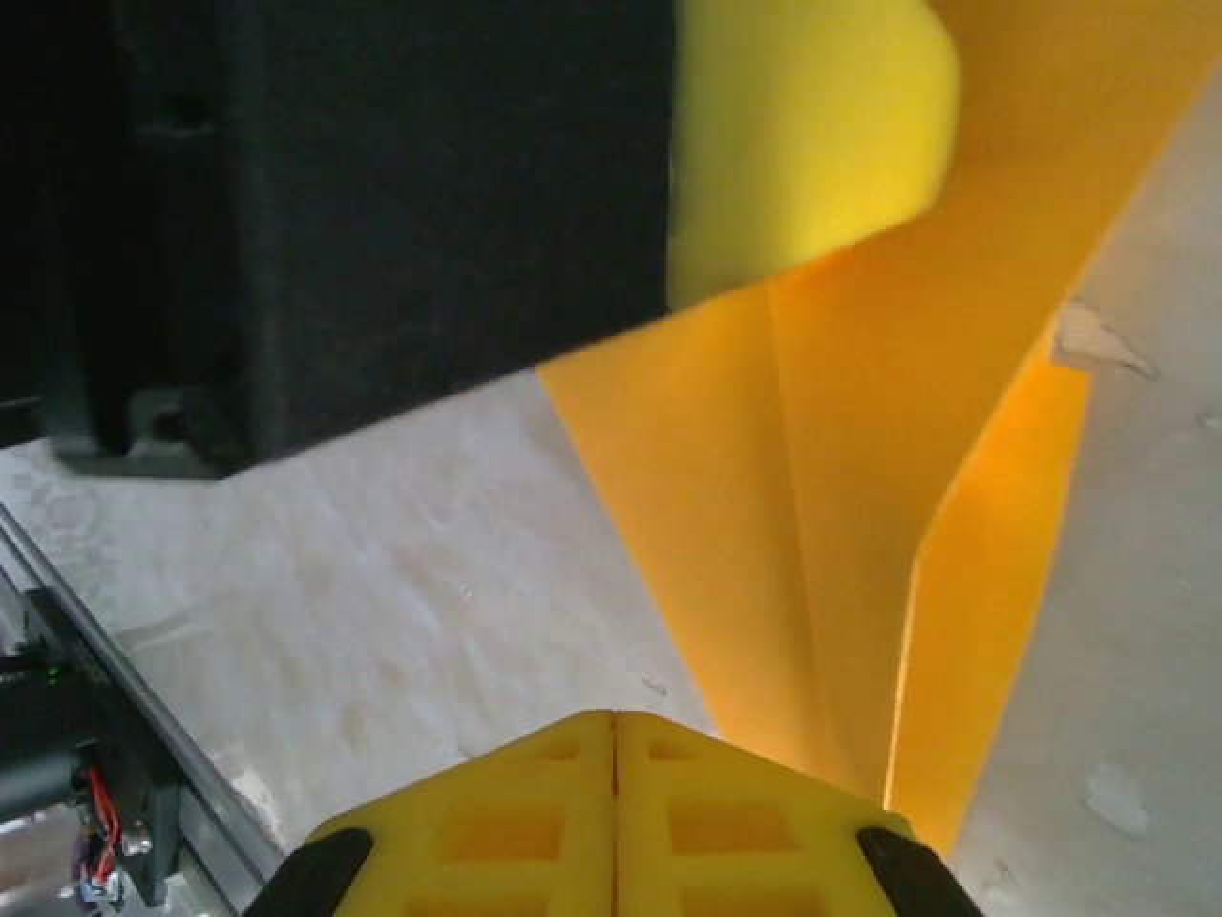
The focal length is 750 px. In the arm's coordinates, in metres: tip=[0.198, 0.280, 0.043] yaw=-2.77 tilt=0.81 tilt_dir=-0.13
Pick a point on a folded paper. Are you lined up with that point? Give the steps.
Folded paper: pixel (860, 478)
Where the gripper would land, going straight down: (758, 675)
Error right in the picture ~ 0.016 m
Error up in the picture ~ 0.032 m
Picture right, in the arm's axes = (cos(yaw), sin(yaw)) = (cos(-2.77), sin(-2.77)) = (-0.932, -0.363)
Picture up, in the arm's axes = (-sin(yaw), cos(yaw)) = (0.363, -0.932)
Move = error right * picture right + error up * picture up = 0.016 * (-0.932, -0.363) + 0.032 * (0.363, -0.932) = (-0.003, -0.036) m
New position = tip + move = (0.198, 0.280) + (-0.003, -0.036) = (0.195, 0.244) m
Distance to move = sqrt((-0.003)**2 + (-0.036)**2) = 0.036 m
Lined up (within 0.02 m)? 0.036 >= 0.02, so no
